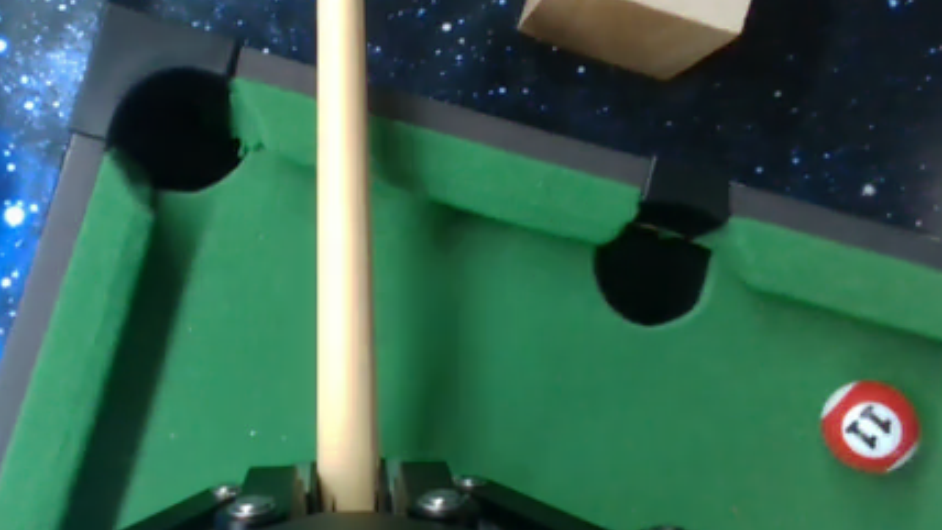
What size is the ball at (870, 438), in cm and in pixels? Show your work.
Actual size ~ 2.4 cm
Edges: (870, 381), (870, 471)
Size in the image = 471 - 381 = 90 px
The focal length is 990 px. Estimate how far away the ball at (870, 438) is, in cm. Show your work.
Depth = focal length * actual size / size in the image = 990 * 2.4 / 90 = 26.4 cm
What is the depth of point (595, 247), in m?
0.294
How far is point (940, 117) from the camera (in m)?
0.362
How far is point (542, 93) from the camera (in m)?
0.353
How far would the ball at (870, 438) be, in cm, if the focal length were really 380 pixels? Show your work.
Depth = focal length * actual size / size in the image = 380 * 2.4 / 90 = 10.1 cm
